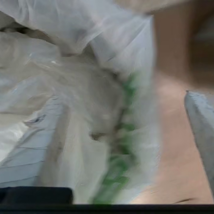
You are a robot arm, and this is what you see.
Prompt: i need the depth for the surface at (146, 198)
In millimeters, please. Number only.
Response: 545

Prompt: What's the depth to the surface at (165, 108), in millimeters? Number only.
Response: 484

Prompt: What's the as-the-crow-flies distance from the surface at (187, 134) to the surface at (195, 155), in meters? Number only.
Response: 0.086

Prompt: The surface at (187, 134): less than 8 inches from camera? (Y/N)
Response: N

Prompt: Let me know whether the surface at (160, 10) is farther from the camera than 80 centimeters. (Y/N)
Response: N

